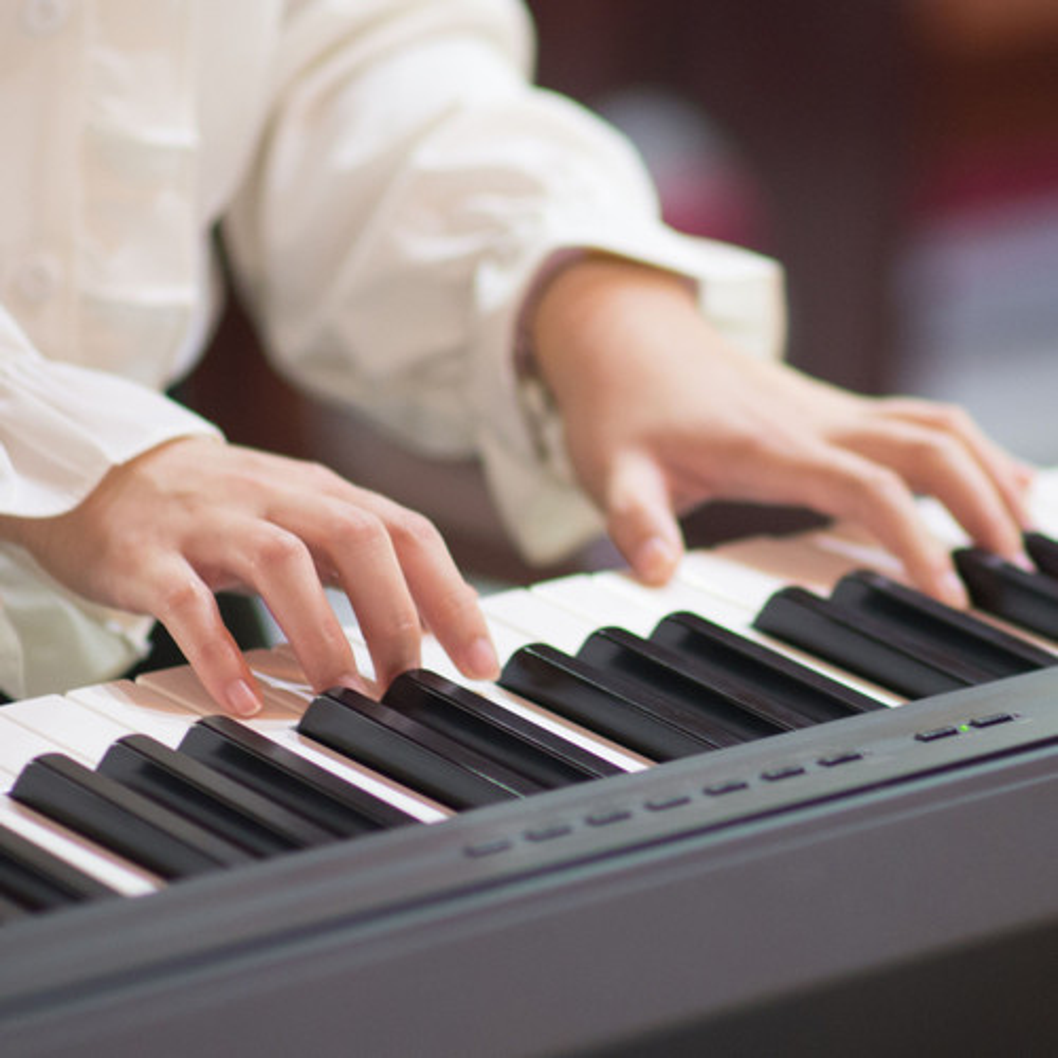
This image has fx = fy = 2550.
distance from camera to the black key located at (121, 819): 750 mm
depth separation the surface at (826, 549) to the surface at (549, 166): 190 mm
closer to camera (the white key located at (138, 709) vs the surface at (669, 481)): the white key located at (138, 709)
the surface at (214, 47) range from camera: 1154 mm
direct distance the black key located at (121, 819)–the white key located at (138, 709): 82 mm
